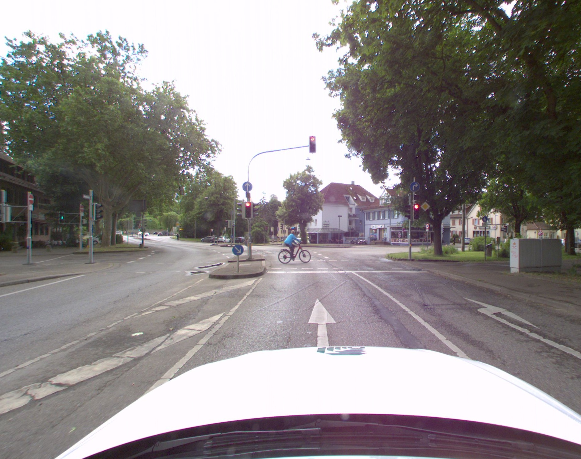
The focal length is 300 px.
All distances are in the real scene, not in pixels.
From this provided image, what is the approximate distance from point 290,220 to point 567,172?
40041 millimetres

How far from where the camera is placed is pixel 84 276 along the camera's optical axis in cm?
1296

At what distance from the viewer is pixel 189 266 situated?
16.0 meters

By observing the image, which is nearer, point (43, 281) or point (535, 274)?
point (535, 274)

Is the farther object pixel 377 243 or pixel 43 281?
pixel 377 243

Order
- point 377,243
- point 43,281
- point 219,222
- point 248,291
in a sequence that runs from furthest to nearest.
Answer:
1. point 219,222
2. point 377,243
3. point 43,281
4. point 248,291

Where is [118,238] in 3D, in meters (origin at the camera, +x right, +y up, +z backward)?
(-26.93, -1.45, -52.32)

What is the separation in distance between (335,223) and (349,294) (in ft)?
190

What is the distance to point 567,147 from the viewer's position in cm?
656

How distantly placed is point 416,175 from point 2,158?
41.3 metres

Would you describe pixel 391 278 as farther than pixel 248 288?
Yes

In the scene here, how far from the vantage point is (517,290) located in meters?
6.57

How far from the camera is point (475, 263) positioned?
15464 millimetres

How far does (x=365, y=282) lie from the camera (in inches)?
358

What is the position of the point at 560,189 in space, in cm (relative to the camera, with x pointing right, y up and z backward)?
(844, 126, -802)

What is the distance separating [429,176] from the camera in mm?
20732

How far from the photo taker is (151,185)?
43.0 m

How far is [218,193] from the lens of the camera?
78665 millimetres

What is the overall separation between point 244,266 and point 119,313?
22.6ft

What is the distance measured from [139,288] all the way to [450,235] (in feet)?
227

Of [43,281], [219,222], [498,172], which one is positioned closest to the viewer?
[43,281]

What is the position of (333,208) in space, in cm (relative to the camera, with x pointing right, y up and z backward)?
(987, 459, -6447)

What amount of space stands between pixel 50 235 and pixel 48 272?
36.8m
